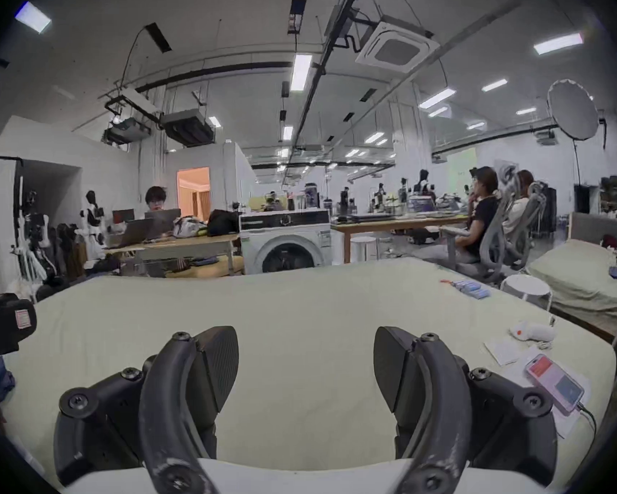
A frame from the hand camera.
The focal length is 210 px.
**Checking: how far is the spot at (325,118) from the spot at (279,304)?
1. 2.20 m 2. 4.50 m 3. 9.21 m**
3

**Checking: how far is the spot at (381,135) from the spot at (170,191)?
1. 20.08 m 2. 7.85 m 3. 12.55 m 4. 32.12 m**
2

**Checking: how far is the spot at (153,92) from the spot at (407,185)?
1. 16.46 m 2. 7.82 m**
2

